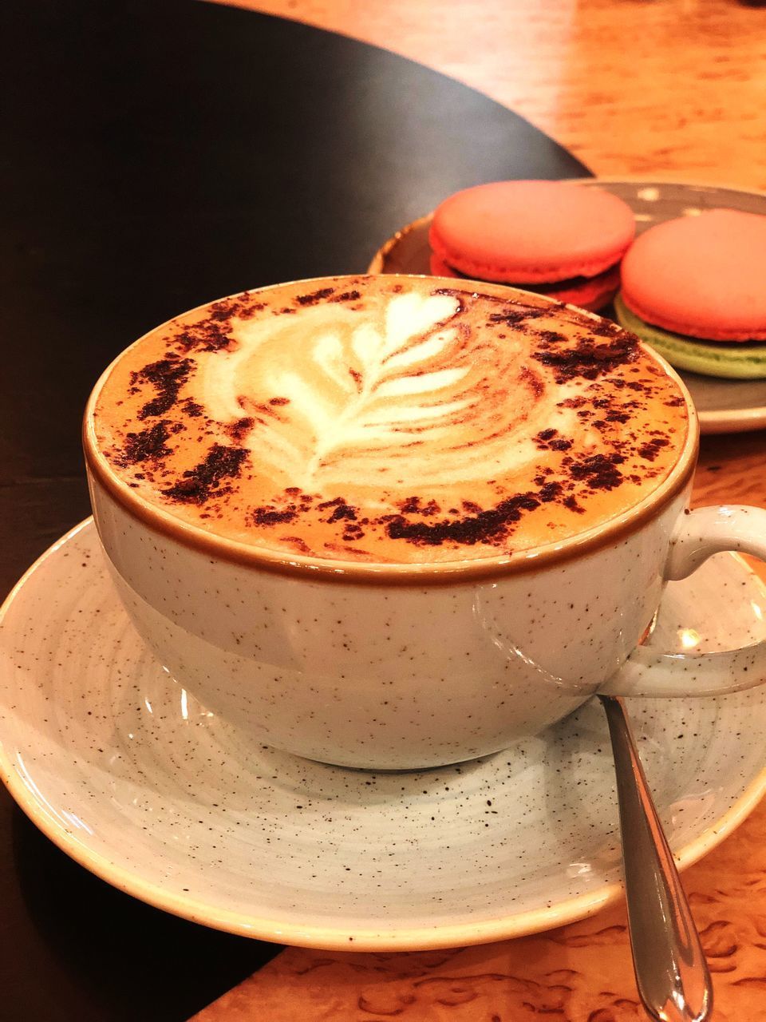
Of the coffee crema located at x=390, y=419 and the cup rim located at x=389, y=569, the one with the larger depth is the coffee crema.
